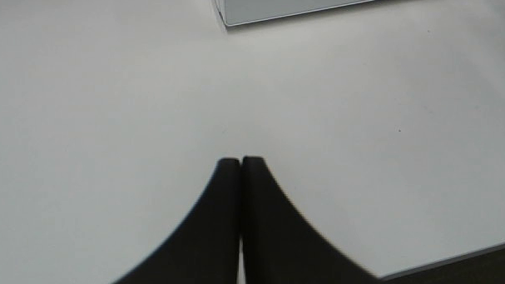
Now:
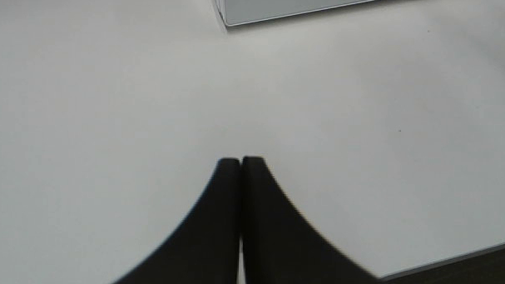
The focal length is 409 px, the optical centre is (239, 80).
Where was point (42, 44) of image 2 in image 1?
[42, 44]
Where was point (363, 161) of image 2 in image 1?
[363, 162]
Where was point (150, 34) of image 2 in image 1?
[150, 34]
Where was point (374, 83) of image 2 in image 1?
[374, 83]
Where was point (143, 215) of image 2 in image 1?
[143, 215]
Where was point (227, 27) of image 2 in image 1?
[227, 28]
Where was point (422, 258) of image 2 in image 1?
[421, 258]
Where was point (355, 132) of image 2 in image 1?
[355, 132]
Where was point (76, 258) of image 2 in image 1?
[75, 258]
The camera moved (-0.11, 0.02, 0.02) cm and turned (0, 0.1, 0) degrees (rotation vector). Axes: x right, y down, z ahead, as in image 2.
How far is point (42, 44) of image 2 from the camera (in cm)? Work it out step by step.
Same point in image 1: (42, 44)
Lens distortion: small
Without the rotation = (42, 44) rotated by (0, -0.1, 0) degrees = (41, 44)
Parallax in x = 41 - 42 = -1 px, too small to triangulate
Depth by eye ≈ 51.3 cm
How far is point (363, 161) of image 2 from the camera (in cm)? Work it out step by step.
Same point in image 1: (363, 162)
Lens distortion: small
Without the rotation = (363, 162) rotated by (0, -0.1, 0) degrees = (362, 162)
Parallax in x = 362 - 363 = -1 px, too small to triangulate
Depth by eye ≈ 38.9 cm
